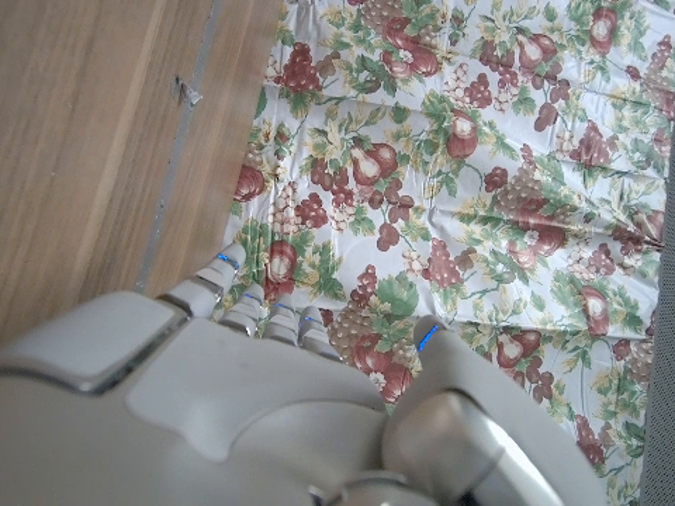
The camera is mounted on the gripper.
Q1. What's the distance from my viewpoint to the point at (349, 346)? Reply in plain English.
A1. Along the camera's viewing axis, the point at (349, 346) is 53.9cm out.

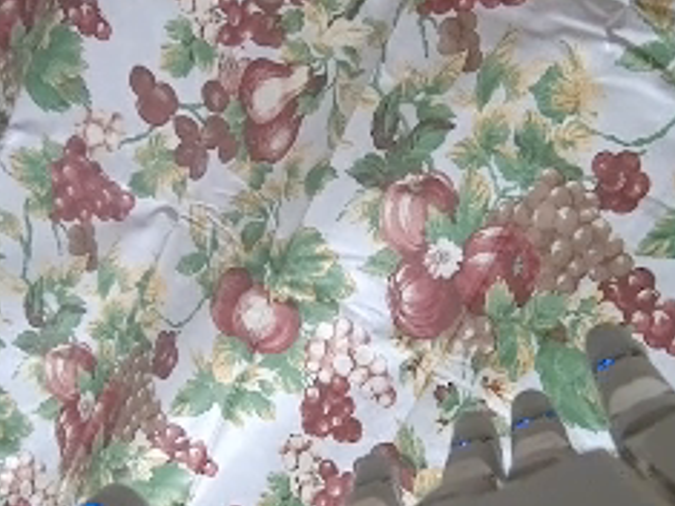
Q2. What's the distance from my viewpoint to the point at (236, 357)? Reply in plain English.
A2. Along the camera's viewing axis, the point at (236, 357) is 55.6cm out.

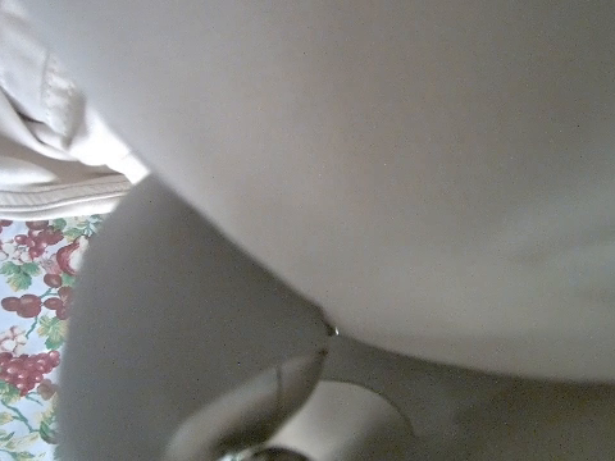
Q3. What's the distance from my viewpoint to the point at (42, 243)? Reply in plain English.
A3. Along the camera's viewing axis, the point at (42, 243) is 46.2cm out.

